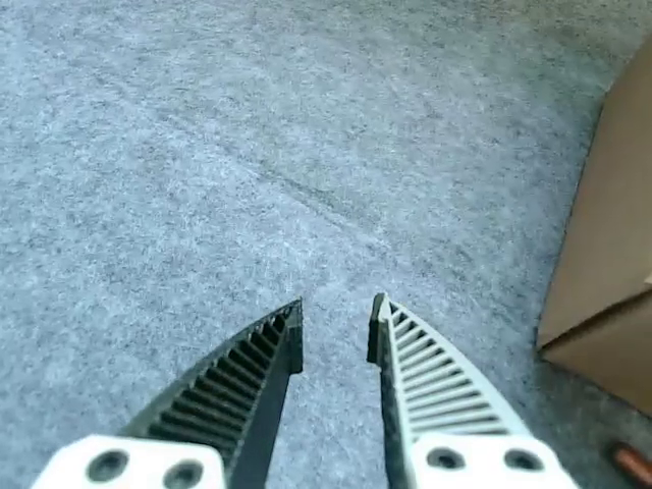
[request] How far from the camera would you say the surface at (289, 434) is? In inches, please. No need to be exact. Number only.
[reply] 6
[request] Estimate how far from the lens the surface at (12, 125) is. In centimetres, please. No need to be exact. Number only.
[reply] 20
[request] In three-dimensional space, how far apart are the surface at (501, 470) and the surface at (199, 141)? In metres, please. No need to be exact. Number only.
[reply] 0.18
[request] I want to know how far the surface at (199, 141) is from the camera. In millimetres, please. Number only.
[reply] 205
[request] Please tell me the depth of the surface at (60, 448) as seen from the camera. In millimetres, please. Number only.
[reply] 140
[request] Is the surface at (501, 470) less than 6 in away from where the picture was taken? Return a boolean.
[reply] true
